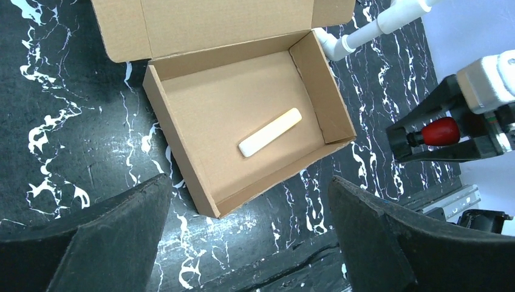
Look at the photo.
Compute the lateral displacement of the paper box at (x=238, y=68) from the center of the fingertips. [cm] It comes to 1.9 cm to the left.
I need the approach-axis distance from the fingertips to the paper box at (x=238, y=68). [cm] I'd say 26.7 cm.
